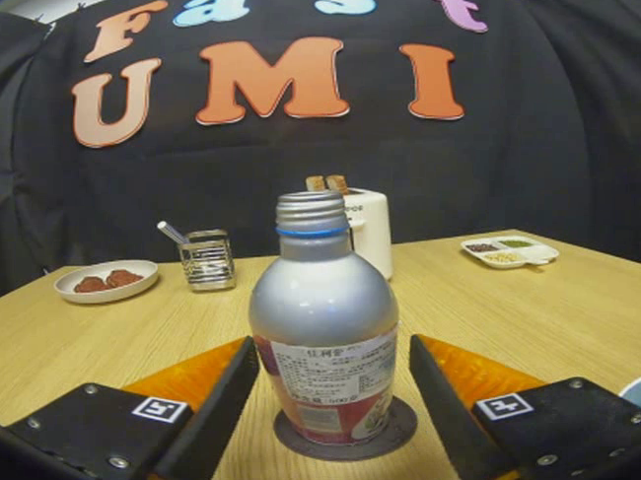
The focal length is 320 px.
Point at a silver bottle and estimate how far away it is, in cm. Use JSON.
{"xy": [324, 326], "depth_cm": 10.5}
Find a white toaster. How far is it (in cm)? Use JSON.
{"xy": [372, 230], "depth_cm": 39.1}
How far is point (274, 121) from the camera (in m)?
0.608
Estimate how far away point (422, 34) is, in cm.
57.8
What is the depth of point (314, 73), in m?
0.588
